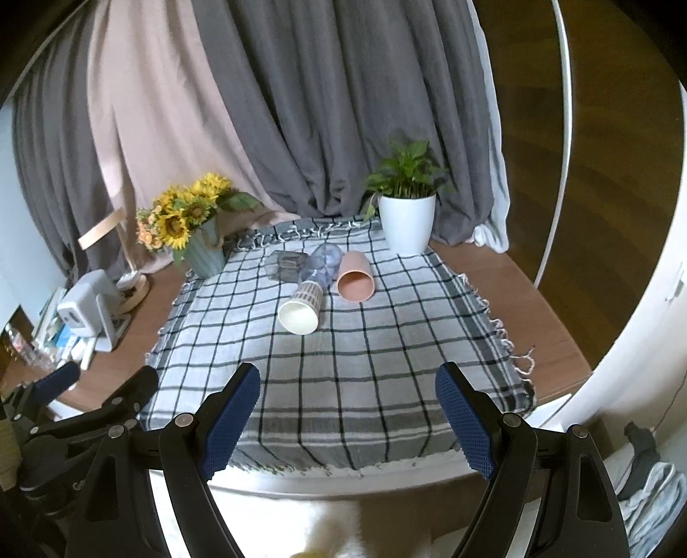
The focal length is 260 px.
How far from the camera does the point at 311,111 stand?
578 mm

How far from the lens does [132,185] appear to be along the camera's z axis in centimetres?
63.5

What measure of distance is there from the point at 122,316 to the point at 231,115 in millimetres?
675

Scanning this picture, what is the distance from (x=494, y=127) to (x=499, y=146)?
0.160ft

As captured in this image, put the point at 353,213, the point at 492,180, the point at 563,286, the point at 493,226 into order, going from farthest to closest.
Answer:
the point at 353,213
the point at 493,226
the point at 492,180
the point at 563,286

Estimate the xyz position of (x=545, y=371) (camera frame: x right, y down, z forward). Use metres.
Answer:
(0.340, 0.130, 0.345)

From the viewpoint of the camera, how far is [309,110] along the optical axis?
57.5 cm

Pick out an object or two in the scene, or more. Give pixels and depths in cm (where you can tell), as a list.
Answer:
- white plant pot (406,223): 58.1 cm
- clear bluish cup (324,262)
- small projector (84,305)
- checked cloth (344,356): 43.2 cm
- white patterned cup (299,310): 45.4 cm
- sunflower vase (196,235): 58.2 cm

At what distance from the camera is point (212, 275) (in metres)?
0.685

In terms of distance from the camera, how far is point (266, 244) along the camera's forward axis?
77.1cm

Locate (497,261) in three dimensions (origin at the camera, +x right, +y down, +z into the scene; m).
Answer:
(0.382, -0.085, 0.592)

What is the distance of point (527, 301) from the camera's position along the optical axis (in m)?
0.475

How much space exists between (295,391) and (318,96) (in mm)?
688

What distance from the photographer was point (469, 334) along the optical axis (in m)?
0.429

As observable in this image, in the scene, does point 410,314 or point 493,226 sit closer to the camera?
point 410,314

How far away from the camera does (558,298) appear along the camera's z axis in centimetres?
42.0

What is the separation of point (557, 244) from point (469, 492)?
897 mm

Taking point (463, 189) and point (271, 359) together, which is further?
point (463, 189)
